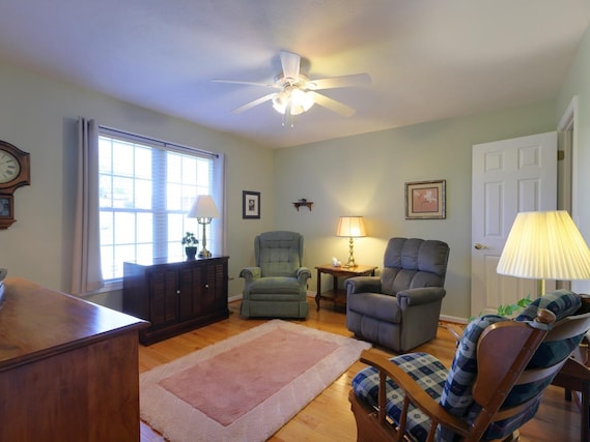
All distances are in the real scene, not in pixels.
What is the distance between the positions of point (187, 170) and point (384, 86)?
2.60m

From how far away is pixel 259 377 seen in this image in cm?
234

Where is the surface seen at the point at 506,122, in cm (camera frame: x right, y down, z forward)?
(233, -108, 334)

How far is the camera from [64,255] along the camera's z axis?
9.36ft

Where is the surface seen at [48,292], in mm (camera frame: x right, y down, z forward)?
(-1230, 357, 1533)

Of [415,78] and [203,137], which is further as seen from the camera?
[203,137]

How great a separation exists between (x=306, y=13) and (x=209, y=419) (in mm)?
2509

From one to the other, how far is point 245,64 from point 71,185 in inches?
78.4

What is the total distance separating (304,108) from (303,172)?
7.85 ft

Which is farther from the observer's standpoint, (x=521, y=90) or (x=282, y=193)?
(x=282, y=193)

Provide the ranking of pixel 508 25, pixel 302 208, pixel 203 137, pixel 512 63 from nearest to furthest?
1. pixel 508 25
2. pixel 512 63
3. pixel 203 137
4. pixel 302 208

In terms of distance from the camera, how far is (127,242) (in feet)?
11.1

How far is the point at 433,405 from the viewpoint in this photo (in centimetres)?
108

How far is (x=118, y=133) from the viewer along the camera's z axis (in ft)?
10.5

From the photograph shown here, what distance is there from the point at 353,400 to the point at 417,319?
1528mm

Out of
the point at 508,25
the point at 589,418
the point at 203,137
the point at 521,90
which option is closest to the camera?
the point at 589,418

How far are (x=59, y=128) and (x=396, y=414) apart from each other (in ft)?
11.3

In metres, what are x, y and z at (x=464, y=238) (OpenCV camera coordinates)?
(1.99, 0.21, 3.57)

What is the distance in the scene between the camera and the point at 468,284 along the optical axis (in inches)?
139

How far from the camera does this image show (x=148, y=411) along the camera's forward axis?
1934mm

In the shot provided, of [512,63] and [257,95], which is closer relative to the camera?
[512,63]

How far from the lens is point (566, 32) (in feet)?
6.54

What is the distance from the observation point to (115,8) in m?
1.81
